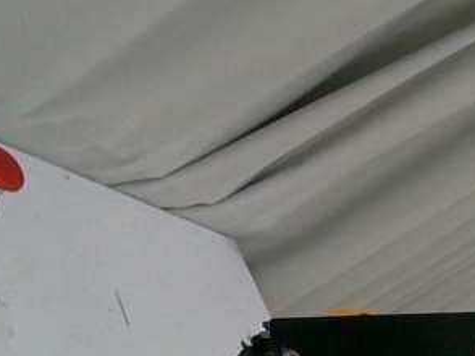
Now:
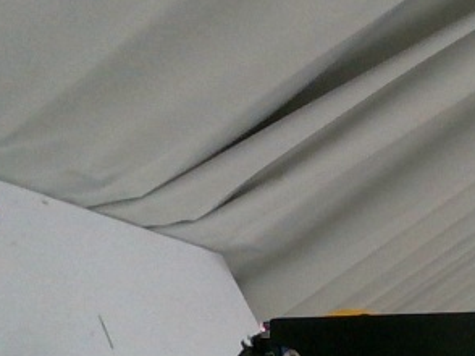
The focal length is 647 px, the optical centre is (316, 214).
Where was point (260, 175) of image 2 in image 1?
[279, 163]
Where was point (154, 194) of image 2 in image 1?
[173, 176]
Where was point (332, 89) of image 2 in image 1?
[356, 80]
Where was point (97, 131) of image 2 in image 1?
[123, 109]
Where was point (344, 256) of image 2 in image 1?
[357, 248]
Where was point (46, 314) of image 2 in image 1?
[65, 287]
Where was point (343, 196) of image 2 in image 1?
[359, 188]
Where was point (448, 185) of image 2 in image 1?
[464, 182]
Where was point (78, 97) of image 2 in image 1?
[107, 74]
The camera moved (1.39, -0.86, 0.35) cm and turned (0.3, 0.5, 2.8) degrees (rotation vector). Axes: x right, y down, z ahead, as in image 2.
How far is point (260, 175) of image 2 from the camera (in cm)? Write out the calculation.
Same point in image 1: (279, 163)
Lens distortion: small
Corrected for the turn = (279, 163) rotated by (-0.3, -0.5, -2.8) degrees = (271, 168)
Shift in x = 271 - 260 = 11 px
Pixels from centre = 271 - 316 = -45 px
Depth = (focal length * move right - pixels from centre * move ahead) / shift = (647 * 1.39 - (-45) * 0.35) / 11 = (899.33 - (-15.75)) / 11 = 915.08 / 11 = 83.2 cm
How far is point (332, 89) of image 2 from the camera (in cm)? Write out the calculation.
Same point in image 1: (356, 80)
Lens distortion: small
Corrected for the turn = (356, 80) rotated by (-0.3, -0.5, -2.8) degrees = (344, 82)
Shift in x = 344 - 332 = 12 px
Pixels from centre = 344 - 316 = 28 px
Depth = (focal length * move right - pixels from centre * move ahead) / shift = (647 * 1.39 - 28 * 0.35) / 12 = (899.33 - 9.8) / 12 = 889.53 / 12 = 74.1 cm
